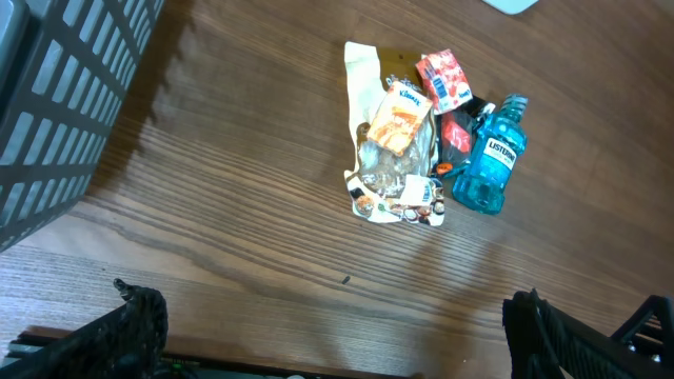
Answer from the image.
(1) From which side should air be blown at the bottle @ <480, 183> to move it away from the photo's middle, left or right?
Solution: Left
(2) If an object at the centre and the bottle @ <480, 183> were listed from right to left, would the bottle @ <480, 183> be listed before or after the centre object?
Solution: Before
